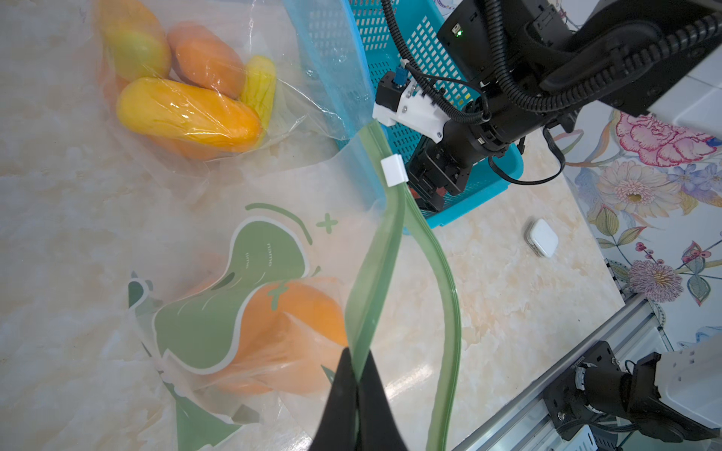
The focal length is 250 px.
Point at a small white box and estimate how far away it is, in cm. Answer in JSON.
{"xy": [542, 238], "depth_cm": 49.5}
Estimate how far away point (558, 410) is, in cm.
40.6
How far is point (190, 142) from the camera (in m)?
0.235
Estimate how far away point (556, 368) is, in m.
0.441
